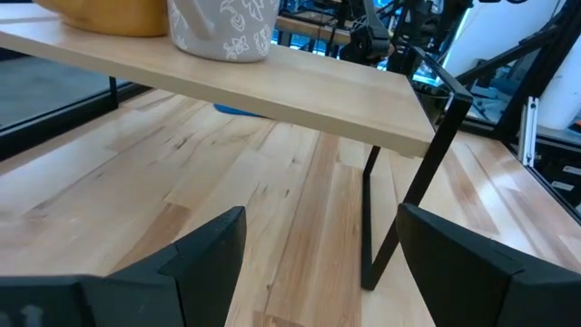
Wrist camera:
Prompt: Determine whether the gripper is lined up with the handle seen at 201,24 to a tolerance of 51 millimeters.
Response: No.

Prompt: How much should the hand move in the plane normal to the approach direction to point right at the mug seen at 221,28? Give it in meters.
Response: Left: 0.067 meters / up: 0.078 meters.

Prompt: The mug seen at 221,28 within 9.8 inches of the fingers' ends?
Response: Yes.

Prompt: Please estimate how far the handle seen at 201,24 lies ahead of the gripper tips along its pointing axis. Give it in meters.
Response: 0.140 meters.

